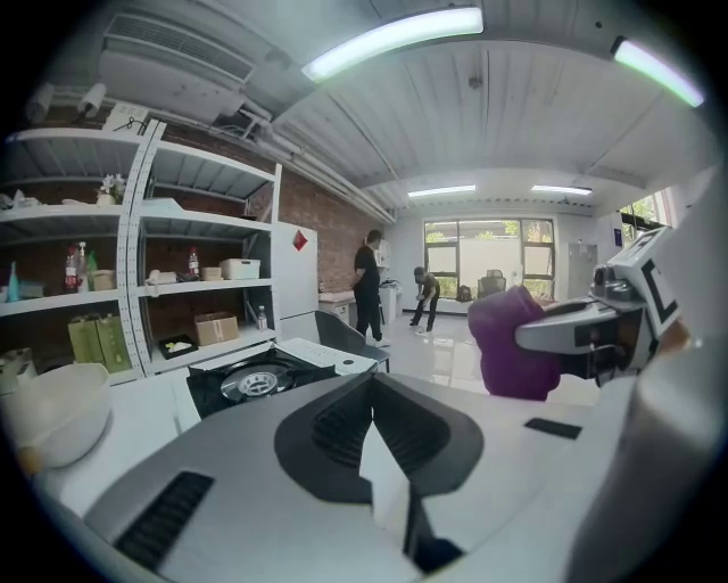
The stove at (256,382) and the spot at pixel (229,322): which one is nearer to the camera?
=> the stove at (256,382)
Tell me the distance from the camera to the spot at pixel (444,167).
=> 7.5 ft
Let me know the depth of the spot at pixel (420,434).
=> 0.2 ft
